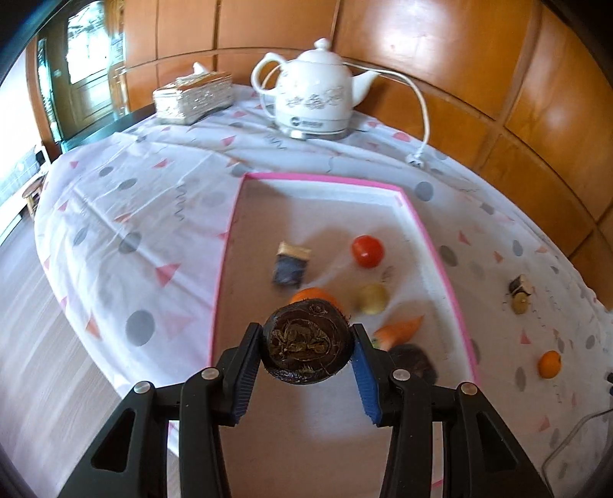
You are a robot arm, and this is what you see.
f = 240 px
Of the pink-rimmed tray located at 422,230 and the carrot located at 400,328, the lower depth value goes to the carrot.
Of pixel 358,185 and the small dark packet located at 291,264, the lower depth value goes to the small dark packet located at 291,264.
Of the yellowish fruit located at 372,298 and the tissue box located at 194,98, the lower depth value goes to the yellowish fruit.
